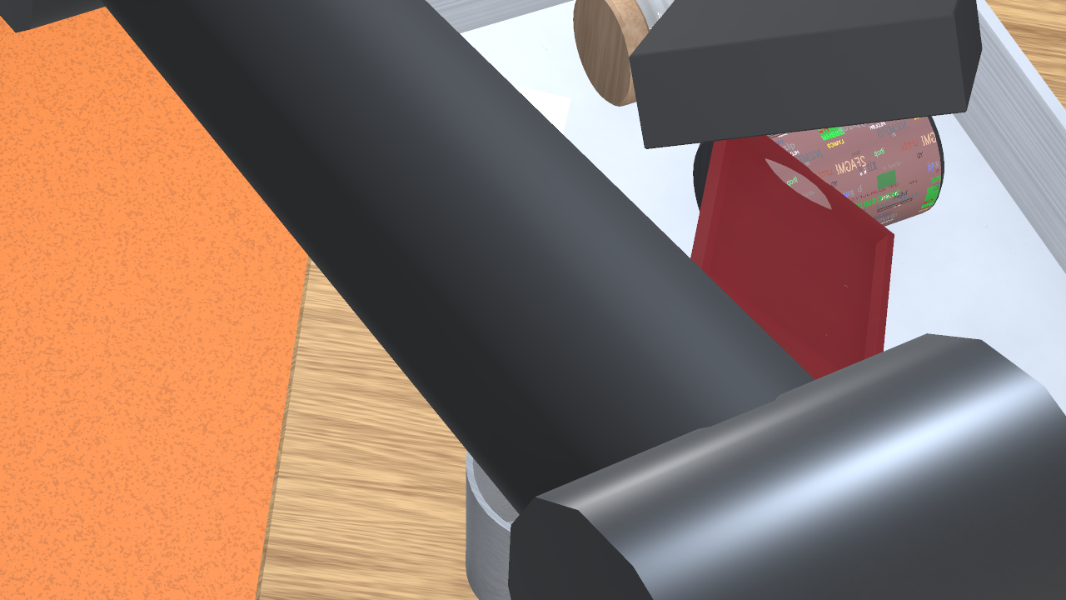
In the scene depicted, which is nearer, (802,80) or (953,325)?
(802,80)

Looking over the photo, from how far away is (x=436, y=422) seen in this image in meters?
1.164

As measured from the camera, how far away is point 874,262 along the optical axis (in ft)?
3.918

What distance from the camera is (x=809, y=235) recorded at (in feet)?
3.838

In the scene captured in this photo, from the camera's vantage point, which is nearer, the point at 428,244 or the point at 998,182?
the point at 428,244

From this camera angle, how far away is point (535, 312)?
1.750 ft

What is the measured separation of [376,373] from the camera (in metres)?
1.174

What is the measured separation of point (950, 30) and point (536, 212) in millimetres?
566

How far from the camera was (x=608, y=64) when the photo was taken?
126.0 cm

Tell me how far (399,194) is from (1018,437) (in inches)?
6.68

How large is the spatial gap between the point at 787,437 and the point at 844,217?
734 millimetres

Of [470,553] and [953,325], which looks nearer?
[470,553]

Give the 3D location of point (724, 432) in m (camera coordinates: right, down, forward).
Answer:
(0.039, 0.027, 0.486)

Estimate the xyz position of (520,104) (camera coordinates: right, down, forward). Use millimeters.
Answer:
(-3, -49, 600)

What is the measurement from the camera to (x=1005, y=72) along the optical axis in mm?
1260

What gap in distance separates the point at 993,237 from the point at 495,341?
0.779 meters

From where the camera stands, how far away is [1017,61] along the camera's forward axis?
1.248 metres
